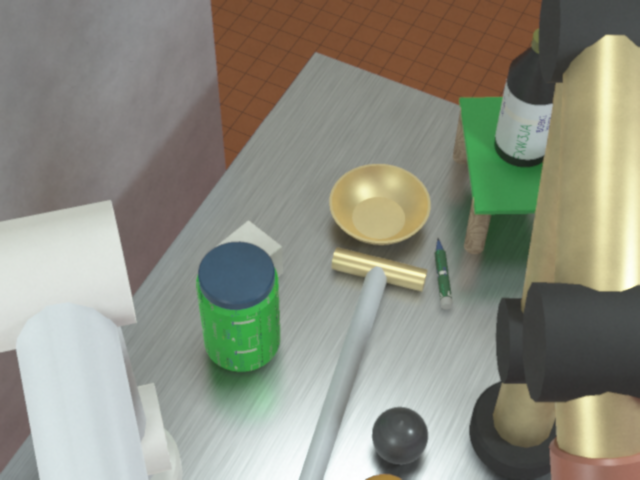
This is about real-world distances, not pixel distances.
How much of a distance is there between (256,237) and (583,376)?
62.9cm

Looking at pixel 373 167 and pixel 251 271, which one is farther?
pixel 373 167

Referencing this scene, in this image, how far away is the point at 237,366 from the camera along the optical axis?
1.23m

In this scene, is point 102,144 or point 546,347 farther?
point 102,144

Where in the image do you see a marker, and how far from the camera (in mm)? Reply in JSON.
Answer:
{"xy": [443, 276], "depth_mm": 1303}

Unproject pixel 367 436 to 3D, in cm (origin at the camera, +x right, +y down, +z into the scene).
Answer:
(5.1, 21.1, 119.5)

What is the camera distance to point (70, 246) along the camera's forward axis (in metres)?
0.71

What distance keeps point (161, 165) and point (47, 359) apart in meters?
0.97

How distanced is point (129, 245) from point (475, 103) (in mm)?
585

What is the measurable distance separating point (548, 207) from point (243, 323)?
14.67 inches

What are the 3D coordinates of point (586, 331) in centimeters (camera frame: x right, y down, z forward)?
(16.9, 5.8, 70.7)

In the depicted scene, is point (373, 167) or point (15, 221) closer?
point (15, 221)

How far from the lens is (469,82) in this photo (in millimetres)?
2647

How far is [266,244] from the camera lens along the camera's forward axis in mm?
1277

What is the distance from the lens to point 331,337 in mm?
1268

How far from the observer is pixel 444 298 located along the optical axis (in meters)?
1.28

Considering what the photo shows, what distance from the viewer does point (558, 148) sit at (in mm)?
889

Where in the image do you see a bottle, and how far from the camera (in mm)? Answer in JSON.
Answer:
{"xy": [525, 111], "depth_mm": 1229}

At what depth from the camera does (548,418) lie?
1105mm
